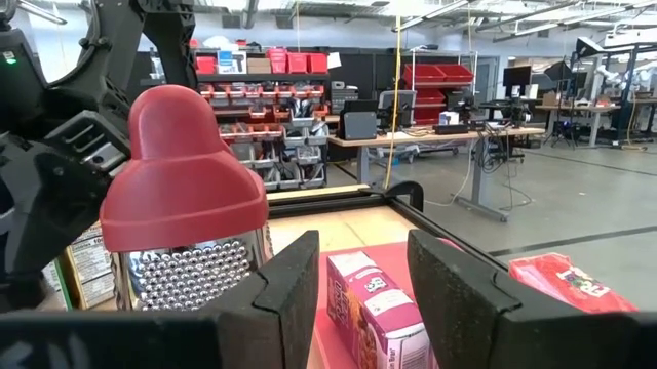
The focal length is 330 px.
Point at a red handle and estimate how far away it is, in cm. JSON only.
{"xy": [183, 169], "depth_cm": 14.6}
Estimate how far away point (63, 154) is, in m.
0.209
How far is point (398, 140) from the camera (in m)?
2.254
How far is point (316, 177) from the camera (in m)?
2.322
